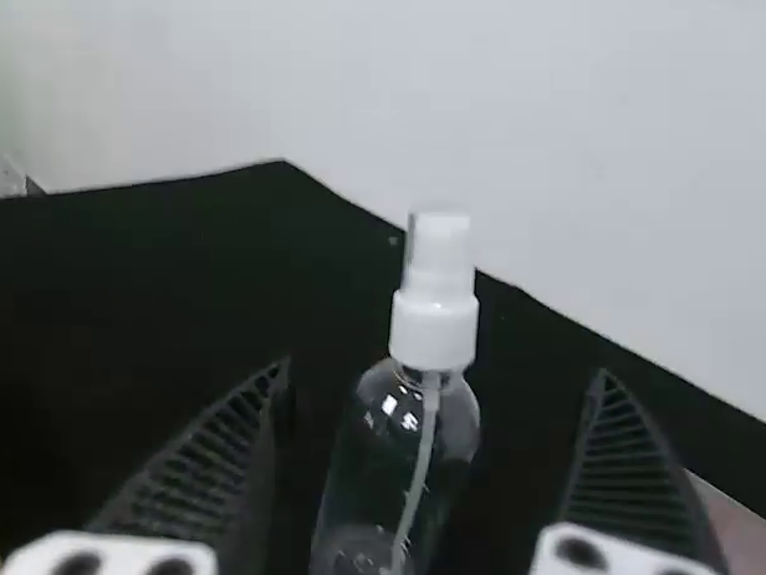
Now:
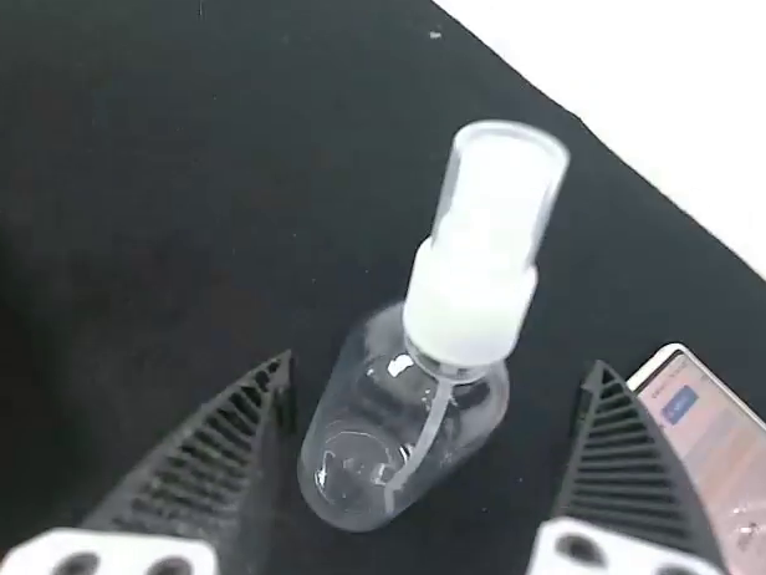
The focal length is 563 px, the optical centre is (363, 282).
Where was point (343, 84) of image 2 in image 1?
[320, 272]
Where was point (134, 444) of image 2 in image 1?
hidden
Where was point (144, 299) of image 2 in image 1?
[161, 437]
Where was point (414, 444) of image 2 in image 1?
[411, 473]
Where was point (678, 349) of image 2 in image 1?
hidden
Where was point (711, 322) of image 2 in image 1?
[669, 428]
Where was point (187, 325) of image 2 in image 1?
hidden
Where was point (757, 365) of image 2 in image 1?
[720, 460]
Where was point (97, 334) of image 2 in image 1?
[120, 468]
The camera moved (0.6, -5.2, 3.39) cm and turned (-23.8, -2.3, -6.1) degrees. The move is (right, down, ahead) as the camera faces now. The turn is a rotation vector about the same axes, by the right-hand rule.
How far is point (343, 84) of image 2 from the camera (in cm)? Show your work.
In image 1: (320, 272)
Lens distortion: small
Without the rotation = (320, 272) rotated by (23.8, 2.3, 6.1) degrees = (355, 18)
Shift in y = 18 - 84 = -66 px
Pixels from centre = 18 - 282 = -264 px
Depth = (focal length * move down - pixels from centre * move ahead) / shift = (563 * (-5.2) - (-264) * 3.39) / (-66) = (-2927.6 - (-894.96)) / (-66) = -2032.64 / (-66) = 30.8 cm
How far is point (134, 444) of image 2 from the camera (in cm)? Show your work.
In image 1: hidden, so can't triangulate
Depth ~ 18.4 cm
